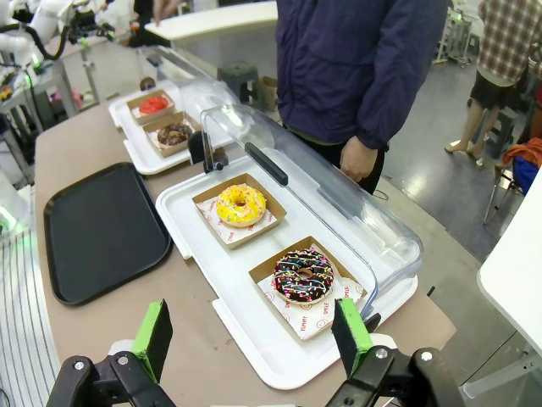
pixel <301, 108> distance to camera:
76.1 centimetres
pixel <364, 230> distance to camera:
37.0 centimetres
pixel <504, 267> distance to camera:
49.3 centimetres
